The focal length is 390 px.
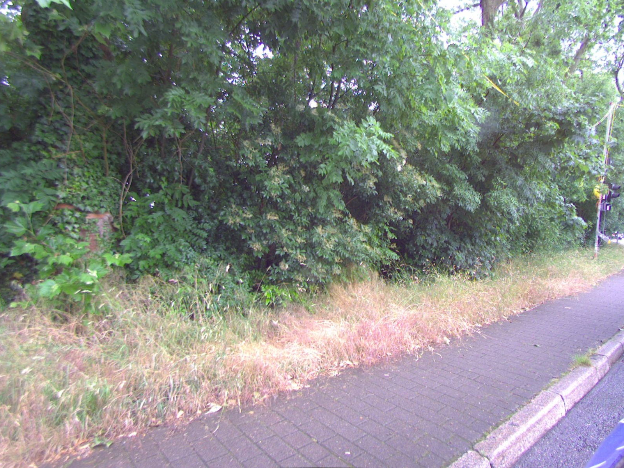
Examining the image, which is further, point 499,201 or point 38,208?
point 499,201

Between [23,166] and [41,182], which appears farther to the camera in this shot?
[41,182]

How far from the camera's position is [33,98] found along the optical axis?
385 centimetres

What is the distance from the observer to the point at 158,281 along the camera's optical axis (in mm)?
4368

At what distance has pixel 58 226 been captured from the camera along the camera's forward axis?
3848 mm

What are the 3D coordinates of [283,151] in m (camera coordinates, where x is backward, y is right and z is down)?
(-4.64, -0.33, -0.95)

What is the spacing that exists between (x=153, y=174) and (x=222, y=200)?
83 centimetres

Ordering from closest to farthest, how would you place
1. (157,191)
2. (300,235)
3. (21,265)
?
(21,265), (157,191), (300,235)

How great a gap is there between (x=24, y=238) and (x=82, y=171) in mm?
859

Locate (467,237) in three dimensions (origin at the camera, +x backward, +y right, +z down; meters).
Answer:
(-8.78, 3.57, 0.08)

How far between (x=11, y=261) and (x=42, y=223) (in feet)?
1.48

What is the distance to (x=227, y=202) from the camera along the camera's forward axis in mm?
4787

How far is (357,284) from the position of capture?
627cm

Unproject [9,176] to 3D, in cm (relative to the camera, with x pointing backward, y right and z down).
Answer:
(-345, -264, -49)

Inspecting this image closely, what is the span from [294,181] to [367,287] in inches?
97.4

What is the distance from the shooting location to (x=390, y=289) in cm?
677

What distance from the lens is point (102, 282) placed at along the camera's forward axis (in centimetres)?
393

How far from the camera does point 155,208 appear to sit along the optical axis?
4415 mm

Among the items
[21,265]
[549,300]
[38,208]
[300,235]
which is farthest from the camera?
[549,300]

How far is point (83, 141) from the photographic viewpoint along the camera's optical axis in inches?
156

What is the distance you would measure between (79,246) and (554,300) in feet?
25.7

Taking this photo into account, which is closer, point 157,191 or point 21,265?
point 21,265

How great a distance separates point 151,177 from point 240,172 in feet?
3.58
